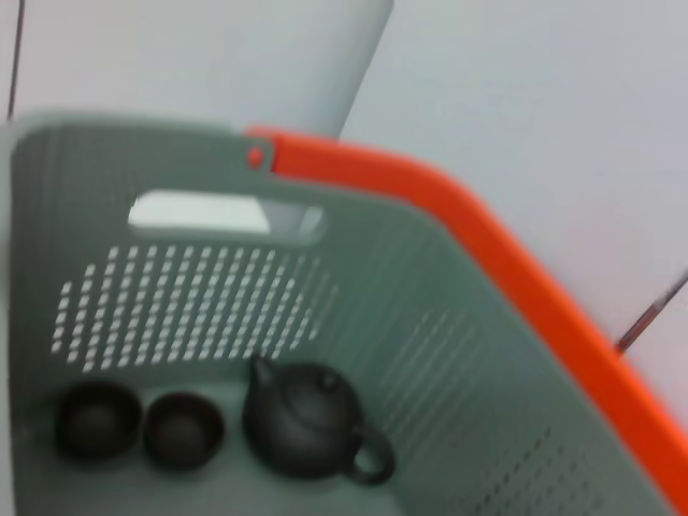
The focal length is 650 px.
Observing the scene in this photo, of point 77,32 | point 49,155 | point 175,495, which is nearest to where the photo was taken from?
point 49,155

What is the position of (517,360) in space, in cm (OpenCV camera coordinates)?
(8.9, 5.3, 34.8)

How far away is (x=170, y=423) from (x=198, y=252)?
114 millimetres

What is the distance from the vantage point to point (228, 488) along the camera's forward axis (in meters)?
0.40

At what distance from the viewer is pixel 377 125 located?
645mm

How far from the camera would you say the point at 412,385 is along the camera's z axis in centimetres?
42.3

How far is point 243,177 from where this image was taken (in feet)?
1.11

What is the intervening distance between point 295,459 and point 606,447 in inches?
7.15

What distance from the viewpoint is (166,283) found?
36.1cm

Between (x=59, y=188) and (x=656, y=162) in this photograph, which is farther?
(x=656, y=162)

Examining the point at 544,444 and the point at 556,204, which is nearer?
the point at 544,444

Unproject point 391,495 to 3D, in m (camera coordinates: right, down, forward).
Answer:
(0.028, 0.156, 0.438)

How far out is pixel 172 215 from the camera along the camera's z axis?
568mm

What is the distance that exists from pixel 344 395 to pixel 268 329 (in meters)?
0.07

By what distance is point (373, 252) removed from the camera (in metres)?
0.41

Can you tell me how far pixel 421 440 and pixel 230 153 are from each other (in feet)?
0.71

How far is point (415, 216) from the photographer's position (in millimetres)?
391

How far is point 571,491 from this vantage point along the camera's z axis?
0.32 metres

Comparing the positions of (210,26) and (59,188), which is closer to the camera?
(59,188)

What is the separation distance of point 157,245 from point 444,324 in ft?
0.57

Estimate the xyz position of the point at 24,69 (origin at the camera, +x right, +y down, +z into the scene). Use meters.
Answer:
(-0.263, -0.155, 0.530)

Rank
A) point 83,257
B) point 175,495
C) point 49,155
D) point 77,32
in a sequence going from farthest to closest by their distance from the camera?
point 77,32 → point 175,495 → point 83,257 → point 49,155

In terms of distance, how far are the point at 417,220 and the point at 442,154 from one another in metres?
0.18
